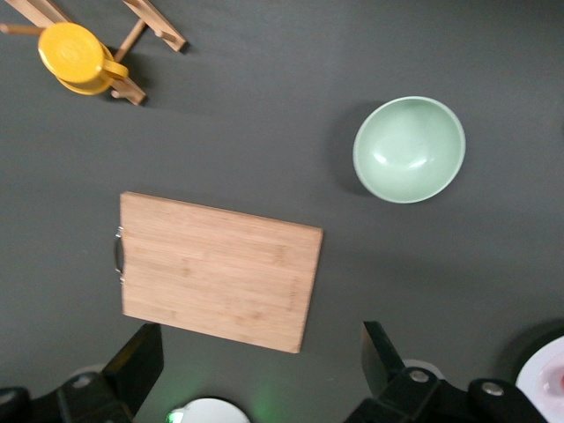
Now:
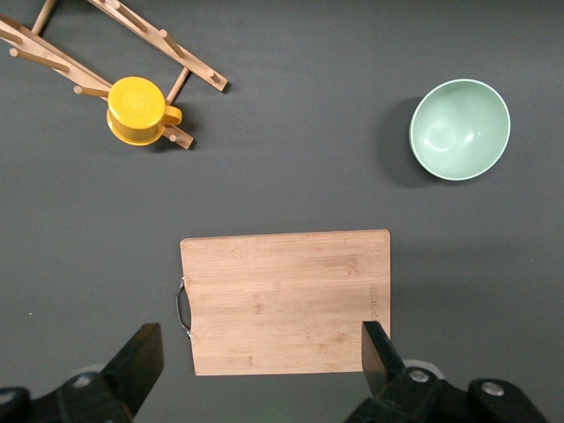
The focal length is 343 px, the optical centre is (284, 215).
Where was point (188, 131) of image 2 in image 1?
[140, 86]
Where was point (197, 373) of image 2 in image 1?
[125, 313]
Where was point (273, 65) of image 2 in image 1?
[236, 33]
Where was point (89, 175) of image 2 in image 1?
[41, 109]
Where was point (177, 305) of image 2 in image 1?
[114, 251]
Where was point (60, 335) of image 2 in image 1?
[8, 251]
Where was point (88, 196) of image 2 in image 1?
[39, 130]
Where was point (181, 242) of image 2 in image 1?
[122, 195]
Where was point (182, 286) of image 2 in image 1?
[120, 236]
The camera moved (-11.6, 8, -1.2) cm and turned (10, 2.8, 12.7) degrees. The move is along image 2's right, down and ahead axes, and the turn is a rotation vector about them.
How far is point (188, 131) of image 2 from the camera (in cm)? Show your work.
Match in image 1: (140, 86)
Lens distortion: small
Corrected for the turn = (140, 86) rotated by (-10, -2.8, -12.7) degrees = (108, 183)
Shift in x = 108 − 188 = -80 px
Pixels from centre = 108 − 284 = -176 px
Depth = (focal length × move right − pixels from centre × move ahead) / shift = (343 × (-11.6) − (-176) × (-1.2)) / (-80) = (-3978.8 − 211.2) / (-80) = -4190 / (-80) = 52.4 cm
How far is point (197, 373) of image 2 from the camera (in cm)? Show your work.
Match in image 1: (125, 313)
Lens distortion: small
Corrected for the turn = (125, 313) rotated by (-10, -2.8, -12.7) degrees = (126, 424)
Shift in x = 126 − 197 = -71 px
Pixels from centre = 126 − 284 = -158 px
Depth = (focal length × move right − pixels from centre × move ahead) / shift = (343 × (-11.6) − (-158) × (-1.2)) / (-71) = (-3978.8 − 189.6) / (-71) = -4168.4 / (-71) = 58.7 cm
